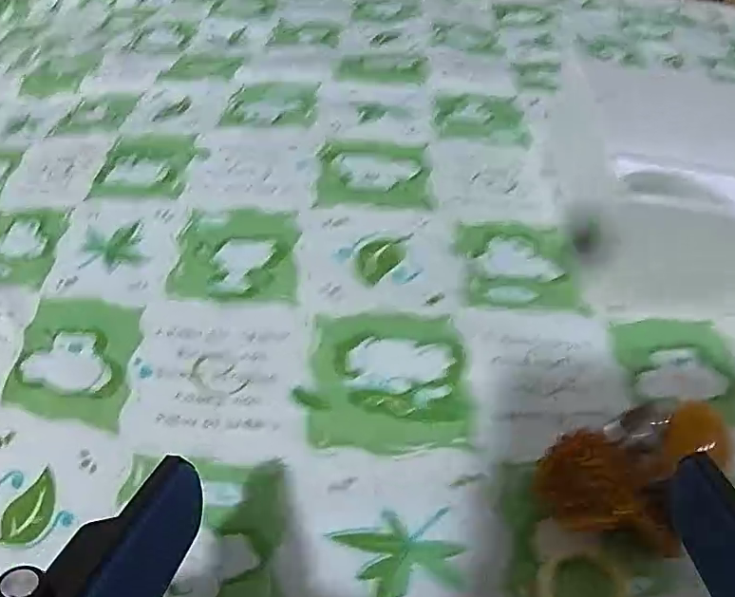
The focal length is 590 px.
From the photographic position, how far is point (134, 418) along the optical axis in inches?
5.87

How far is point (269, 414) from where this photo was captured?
0.500 feet

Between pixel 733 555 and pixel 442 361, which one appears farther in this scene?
pixel 442 361

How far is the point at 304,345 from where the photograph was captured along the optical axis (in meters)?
0.167

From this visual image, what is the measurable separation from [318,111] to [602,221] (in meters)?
0.142

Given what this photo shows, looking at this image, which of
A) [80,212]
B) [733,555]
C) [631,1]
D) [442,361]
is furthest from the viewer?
[631,1]

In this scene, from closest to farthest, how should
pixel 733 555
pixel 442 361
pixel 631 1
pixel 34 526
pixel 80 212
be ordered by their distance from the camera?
pixel 733 555 < pixel 34 526 < pixel 442 361 < pixel 80 212 < pixel 631 1

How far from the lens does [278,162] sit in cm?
22.6

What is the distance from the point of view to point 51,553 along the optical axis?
120mm

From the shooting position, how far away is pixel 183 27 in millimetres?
333

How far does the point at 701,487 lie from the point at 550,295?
0.104 m

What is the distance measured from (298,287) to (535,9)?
296 millimetres

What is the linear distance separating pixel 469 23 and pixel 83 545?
355 millimetres

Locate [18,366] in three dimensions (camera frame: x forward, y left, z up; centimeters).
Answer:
(15.8, 11.0, -2.1)

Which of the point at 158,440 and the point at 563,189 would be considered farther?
the point at 563,189

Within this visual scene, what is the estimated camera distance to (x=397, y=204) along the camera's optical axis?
8.32 inches

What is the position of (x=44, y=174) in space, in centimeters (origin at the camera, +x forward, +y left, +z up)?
(22.6, 14.4, 5.4)

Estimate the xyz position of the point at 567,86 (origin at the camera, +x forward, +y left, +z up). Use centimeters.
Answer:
(20.8, -7.7, 8.3)

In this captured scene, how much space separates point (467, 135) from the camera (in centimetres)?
24.6

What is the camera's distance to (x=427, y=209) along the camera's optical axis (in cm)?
21.1

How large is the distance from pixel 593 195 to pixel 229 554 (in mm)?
147

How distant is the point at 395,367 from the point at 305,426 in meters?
0.031

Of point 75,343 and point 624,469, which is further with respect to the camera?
point 75,343
